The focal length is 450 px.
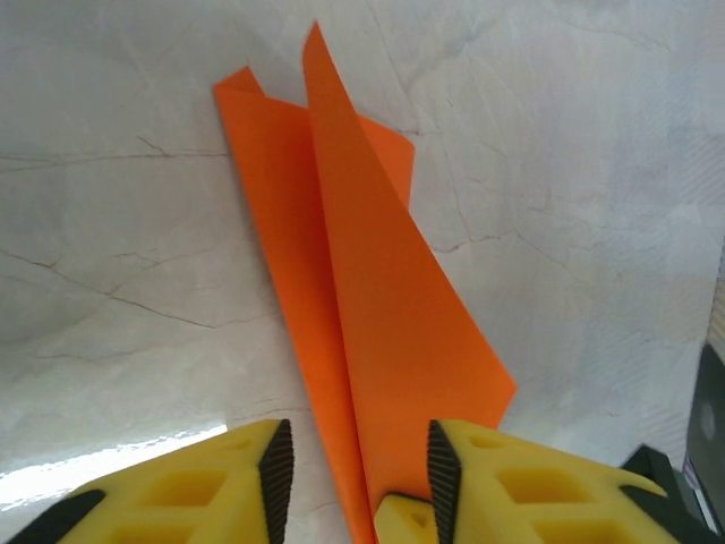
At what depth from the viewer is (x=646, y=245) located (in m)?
0.341

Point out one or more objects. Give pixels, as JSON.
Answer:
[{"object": "paper", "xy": [374, 295]}]

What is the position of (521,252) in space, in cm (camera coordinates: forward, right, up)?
(23.2, 8.7, 1.1)

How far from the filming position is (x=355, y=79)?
6.03 inches

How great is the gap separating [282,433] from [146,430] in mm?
65

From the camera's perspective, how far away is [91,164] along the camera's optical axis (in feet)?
0.357

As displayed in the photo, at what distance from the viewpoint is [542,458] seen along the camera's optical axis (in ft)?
0.230

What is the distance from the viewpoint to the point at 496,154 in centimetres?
20.8

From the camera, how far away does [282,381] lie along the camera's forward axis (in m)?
0.152

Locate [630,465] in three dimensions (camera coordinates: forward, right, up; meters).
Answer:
(0.160, 0.100, -0.070)

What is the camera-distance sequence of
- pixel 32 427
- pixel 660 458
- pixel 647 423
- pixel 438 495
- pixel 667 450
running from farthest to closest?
1. pixel 667 450
2. pixel 647 423
3. pixel 660 458
4. pixel 32 427
5. pixel 438 495

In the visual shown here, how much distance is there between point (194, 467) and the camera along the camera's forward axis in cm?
6.9

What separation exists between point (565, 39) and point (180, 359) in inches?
9.51

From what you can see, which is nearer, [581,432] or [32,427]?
[32,427]

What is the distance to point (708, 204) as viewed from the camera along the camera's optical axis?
0.423m

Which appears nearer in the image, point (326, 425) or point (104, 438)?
point (104, 438)

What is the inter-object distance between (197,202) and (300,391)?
0.074 meters

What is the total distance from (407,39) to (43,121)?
123 millimetres
